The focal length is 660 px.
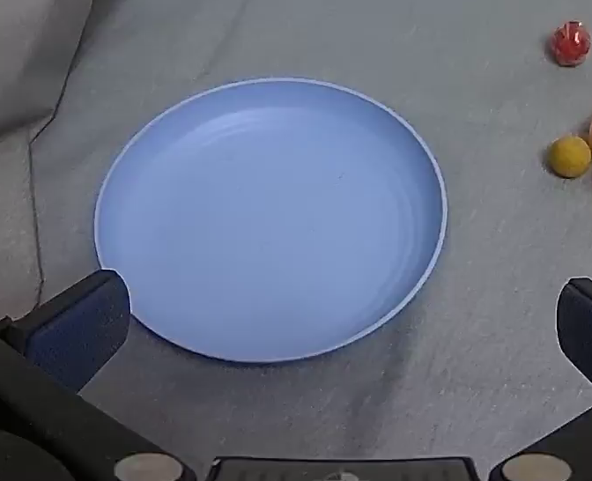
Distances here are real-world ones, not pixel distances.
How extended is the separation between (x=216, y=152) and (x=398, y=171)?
11.7 centimetres

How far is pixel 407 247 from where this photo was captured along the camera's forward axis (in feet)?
1.202

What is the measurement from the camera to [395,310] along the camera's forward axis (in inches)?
12.77

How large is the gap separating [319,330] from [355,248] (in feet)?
0.183

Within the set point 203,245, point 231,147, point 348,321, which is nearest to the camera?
point 348,321

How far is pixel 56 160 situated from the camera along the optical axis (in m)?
0.432

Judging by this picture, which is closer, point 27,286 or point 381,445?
point 381,445

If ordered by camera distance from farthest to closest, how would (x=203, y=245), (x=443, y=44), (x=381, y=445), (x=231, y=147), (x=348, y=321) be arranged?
1. (x=443, y=44)
2. (x=231, y=147)
3. (x=203, y=245)
4. (x=348, y=321)
5. (x=381, y=445)

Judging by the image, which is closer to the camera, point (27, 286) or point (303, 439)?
point (303, 439)

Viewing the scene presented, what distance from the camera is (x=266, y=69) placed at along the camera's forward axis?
47.3 centimetres

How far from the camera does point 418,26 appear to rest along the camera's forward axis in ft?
1.594

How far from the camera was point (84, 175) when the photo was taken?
423mm

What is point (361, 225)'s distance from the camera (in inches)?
15.02

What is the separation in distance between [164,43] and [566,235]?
0.332 meters

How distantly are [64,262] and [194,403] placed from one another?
0.121m

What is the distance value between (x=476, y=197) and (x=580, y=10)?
0.221m

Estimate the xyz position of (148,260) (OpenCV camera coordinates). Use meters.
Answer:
(-0.085, 0.013, 0.375)

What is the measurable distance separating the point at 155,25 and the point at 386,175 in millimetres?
244

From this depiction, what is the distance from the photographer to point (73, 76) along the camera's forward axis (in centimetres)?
48.2

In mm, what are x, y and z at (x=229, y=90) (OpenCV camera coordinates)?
(-44, -97, 423)

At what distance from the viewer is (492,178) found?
39.9 cm

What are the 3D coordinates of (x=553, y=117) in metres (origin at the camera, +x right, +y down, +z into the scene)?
(0.176, -0.081, 0.422)
